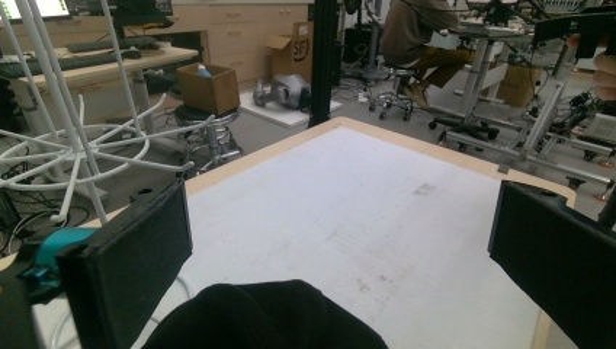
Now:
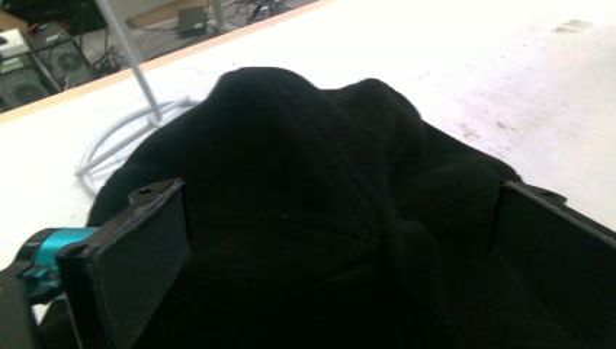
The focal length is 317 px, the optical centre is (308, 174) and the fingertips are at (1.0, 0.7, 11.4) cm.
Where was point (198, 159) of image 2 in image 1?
out of view
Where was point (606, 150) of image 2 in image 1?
[445, 295]
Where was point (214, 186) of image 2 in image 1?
out of view
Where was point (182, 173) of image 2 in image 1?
out of view
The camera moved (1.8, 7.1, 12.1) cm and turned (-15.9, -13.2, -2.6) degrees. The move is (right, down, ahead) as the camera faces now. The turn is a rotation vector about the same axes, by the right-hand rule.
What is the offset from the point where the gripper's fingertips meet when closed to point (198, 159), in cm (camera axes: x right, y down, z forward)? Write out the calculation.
Same point in image 1: out of view, so can't triangulate
Estimated depth ≈ 15.5 cm
Right of the camera = (x - centre x) · depth / focal length = (198 - 308) · 15.5 / 317 = -5.4 cm
Down from the camera = (y - centre y) · depth / focal length = (159 - 174) · 15.5 / 317 = -0.7 cm
Offset = (right, down, depth) - fingertips = (-5.4, -0.7, 15.5) - (1.0, 0.7, 11.4) = (-6.4, -1.4, 4.1) cm
Would closing now pinch that exact spot? no
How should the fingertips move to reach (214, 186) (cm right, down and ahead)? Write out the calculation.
Same point in image 1: out of view, so can't triangulate
Estimated depth ≈ 15.0 cm
Right of the camera = (x - centre x) · depth / focal length = (214 - 308) · 15.0 / 317 = -4.4 cm
Down from the camera = (y - centre y) · depth / focal length = (186 - 174) · 15.0 / 317 = 0.6 cm
Offset = (right, down, depth) - fingertips = (-4.4, 0.6, 15.0) - (1.0, 0.7, 11.4) = (-5.4, -0.1, 3.6) cm
Would closing now pinch that exact spot? no
